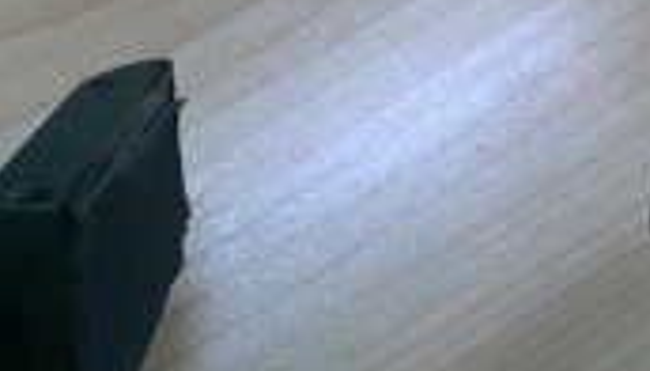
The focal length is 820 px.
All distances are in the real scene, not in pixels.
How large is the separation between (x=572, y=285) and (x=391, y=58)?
0.049 metres

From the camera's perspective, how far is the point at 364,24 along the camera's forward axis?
143 mm

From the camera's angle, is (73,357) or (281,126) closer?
(73,357)

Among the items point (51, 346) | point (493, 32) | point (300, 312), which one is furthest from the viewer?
point (493, 32)

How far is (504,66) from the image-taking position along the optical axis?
0.471ft

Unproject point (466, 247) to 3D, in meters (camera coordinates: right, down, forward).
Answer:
(0.023, 0.010, 0.130)

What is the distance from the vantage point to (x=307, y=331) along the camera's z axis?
123mm

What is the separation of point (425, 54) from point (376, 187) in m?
0.027

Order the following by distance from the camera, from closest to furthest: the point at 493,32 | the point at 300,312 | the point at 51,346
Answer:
1. the point at 51,346
2. the point at 300,312
3. the point at 493,32

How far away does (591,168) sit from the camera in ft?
0.452

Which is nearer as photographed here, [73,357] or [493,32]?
[73,357]

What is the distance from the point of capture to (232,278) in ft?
0.409

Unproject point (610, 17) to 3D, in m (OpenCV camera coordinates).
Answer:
(0.054, -0.032, 0.150)

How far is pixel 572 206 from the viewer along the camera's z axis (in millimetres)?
135

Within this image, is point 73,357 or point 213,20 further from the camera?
point 213,20

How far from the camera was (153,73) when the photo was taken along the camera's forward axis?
0.320 ft

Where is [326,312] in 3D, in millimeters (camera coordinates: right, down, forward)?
(0, 19, 124)

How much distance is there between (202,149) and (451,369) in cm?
5.1

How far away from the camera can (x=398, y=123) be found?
13.7 centimetres

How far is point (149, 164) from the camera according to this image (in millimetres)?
92
